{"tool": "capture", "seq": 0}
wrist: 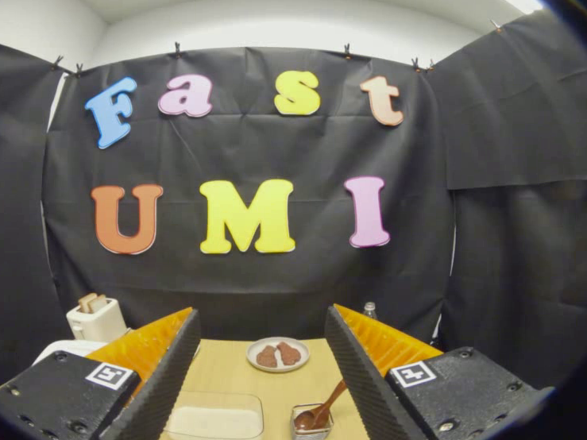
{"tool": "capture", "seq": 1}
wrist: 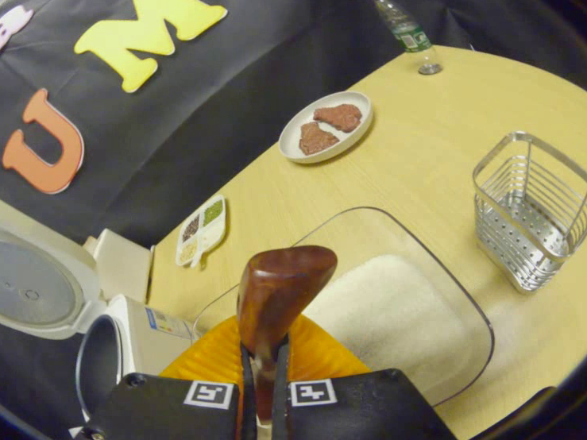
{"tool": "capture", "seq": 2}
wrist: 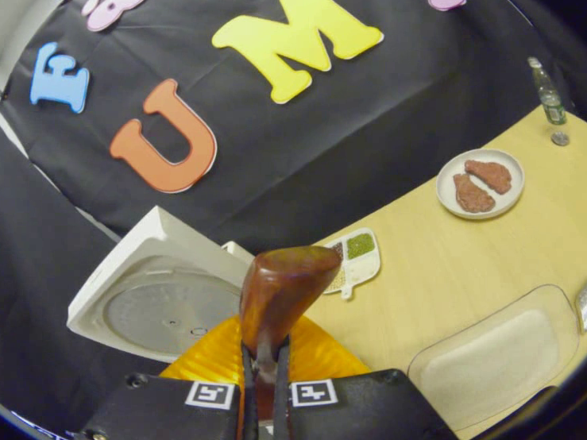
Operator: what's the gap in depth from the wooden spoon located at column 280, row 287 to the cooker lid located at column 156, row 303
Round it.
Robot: Approx. 13 centimetres
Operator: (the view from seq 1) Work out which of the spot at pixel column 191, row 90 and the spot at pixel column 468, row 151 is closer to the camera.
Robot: The spot at pixel column 468, row 151
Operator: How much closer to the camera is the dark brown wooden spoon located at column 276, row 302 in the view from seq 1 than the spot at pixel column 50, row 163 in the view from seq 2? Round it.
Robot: 42 centimetres
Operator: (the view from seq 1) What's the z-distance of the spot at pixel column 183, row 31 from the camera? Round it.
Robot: Approx. 42 centimetres
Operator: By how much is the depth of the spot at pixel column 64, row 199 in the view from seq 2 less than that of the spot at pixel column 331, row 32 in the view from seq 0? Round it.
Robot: 61 centimetres
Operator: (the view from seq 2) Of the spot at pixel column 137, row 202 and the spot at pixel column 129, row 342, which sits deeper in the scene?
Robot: The spot at pixel column 137, row 202
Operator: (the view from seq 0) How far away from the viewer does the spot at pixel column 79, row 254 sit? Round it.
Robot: Approx. 75 centimetres
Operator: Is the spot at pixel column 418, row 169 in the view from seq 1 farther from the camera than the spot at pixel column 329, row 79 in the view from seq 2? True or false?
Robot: False
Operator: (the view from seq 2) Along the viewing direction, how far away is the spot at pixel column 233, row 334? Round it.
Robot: Approx. 11 centimetres
